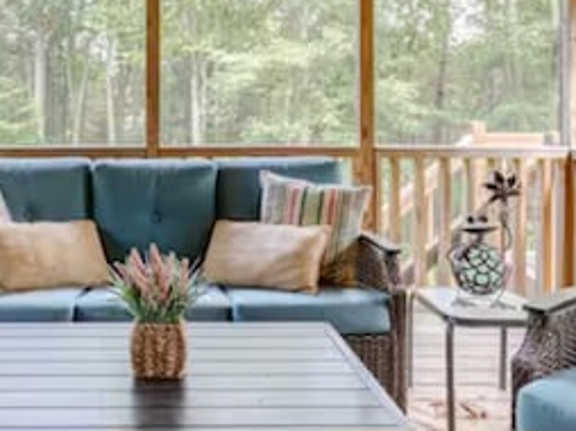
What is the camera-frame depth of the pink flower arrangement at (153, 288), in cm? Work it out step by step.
Edges: (111, 284), (207, 285)
Real size across the line of sight: about 27.8 cm
Size in pixels = sqrt((207 - 111)^2 + (285 - 284)^2) = 96 px
Focal length: about 840 px
Depth = focal length * real size / size in pixels = 840 * 27.8 / 96 = 243.2 cm
